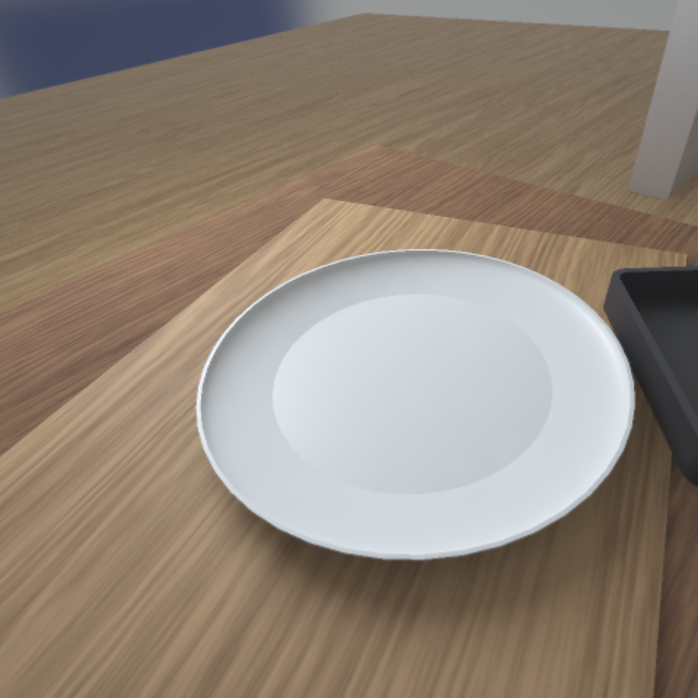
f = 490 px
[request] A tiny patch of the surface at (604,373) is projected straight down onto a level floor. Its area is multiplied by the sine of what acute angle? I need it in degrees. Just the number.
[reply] 68
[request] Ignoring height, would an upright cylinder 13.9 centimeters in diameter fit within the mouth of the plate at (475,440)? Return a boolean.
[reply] true
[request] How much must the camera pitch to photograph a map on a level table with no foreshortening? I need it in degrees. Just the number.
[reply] 49
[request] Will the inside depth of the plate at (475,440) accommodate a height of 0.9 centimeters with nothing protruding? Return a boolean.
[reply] true
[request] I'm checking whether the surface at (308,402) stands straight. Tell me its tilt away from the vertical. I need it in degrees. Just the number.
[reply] 90
